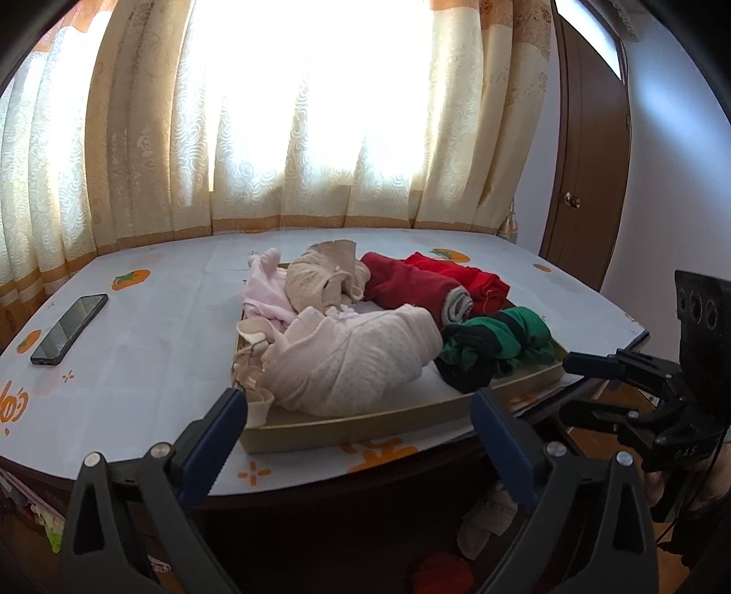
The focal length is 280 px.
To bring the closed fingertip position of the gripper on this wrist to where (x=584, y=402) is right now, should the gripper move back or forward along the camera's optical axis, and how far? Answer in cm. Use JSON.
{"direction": "back", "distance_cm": 3.0}

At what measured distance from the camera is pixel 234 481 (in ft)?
0.39

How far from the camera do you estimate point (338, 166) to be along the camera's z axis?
1.617 feet

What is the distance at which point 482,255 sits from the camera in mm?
504

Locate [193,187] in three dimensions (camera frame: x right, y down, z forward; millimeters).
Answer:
(-311, -236, 425)

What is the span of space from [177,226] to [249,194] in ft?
0.54

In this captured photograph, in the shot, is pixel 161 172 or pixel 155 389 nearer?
pixel 155 389

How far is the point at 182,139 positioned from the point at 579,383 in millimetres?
666

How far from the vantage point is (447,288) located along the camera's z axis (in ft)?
0.82

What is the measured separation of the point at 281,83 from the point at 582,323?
621mm

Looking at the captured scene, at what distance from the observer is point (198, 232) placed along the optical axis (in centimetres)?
48.4

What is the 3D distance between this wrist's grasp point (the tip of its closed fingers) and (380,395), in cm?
3.0

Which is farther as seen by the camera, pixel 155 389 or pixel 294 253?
pixel 294 253

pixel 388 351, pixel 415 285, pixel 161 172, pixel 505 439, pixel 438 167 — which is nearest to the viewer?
pixel 505 439

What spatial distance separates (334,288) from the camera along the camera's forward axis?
22.0cm

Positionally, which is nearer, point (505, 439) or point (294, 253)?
point (505, 439)

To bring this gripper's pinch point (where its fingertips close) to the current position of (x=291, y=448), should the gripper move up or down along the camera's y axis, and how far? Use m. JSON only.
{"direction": "down", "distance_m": 0.041}

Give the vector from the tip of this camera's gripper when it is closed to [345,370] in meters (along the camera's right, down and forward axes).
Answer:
(-0.006, -0.003, 0.021)

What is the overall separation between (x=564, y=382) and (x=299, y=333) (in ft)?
0.75

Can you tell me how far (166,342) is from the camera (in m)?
0.21

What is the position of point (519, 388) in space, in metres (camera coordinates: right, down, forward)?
(0.120, 0.056, 0.176)

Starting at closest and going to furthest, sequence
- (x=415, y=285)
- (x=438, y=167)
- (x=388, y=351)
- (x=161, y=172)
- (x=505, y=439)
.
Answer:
(x=505, y=439), (x=388, y=351), (x=415, y=285), (x=161, y=172), (x=438, y=167)

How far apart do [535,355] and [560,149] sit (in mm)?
893

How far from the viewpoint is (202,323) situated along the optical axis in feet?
0.79

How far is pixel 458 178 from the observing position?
559mm

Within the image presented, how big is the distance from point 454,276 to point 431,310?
0.06m

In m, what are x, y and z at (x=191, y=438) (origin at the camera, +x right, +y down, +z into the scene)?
(-0.052, 0.040, 0.070)
